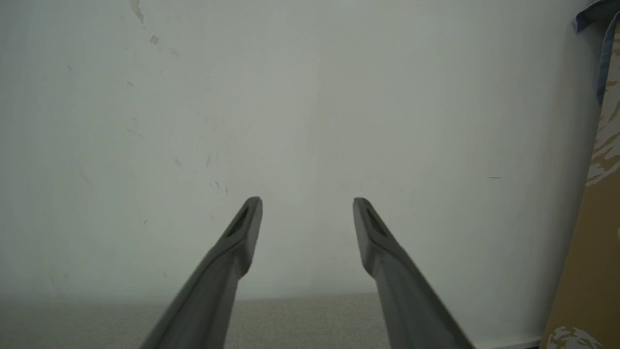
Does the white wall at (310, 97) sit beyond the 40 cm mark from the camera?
Yes
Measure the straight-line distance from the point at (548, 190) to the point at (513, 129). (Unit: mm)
I get 200 mm.
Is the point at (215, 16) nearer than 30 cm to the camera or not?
No
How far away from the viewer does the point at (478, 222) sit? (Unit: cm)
Somewhere near 57.8 cm.
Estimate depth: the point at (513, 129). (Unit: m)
I'd say 0.543 m.
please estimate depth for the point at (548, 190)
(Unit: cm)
Looks like 58.0 cm.
